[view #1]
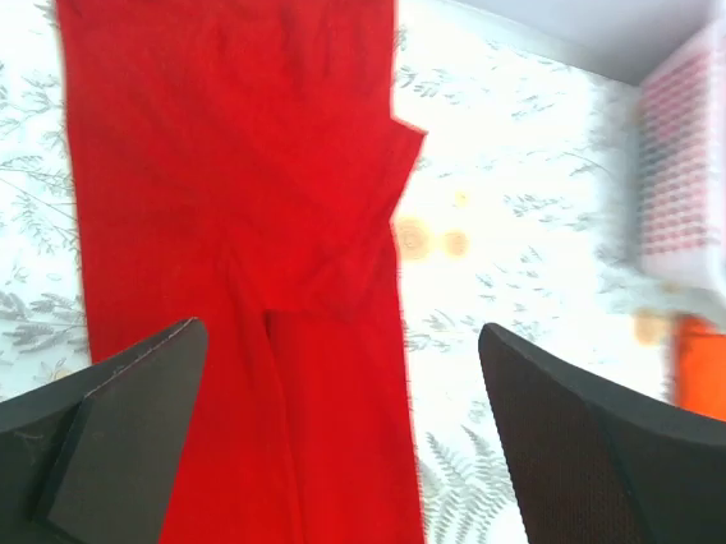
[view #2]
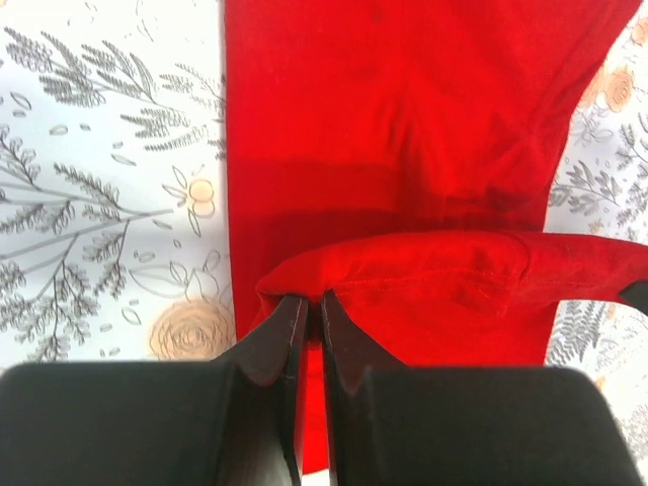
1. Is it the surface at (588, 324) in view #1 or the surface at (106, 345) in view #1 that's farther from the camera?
the surface at (588, 324) in view #1
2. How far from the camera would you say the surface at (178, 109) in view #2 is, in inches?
6.4 inches
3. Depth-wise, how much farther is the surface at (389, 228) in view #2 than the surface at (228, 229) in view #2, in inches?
1.2 inches
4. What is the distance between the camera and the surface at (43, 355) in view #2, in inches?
6.6 inches
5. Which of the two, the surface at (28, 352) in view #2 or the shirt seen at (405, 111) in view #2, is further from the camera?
the shirt seen at (405, 111) in view #2
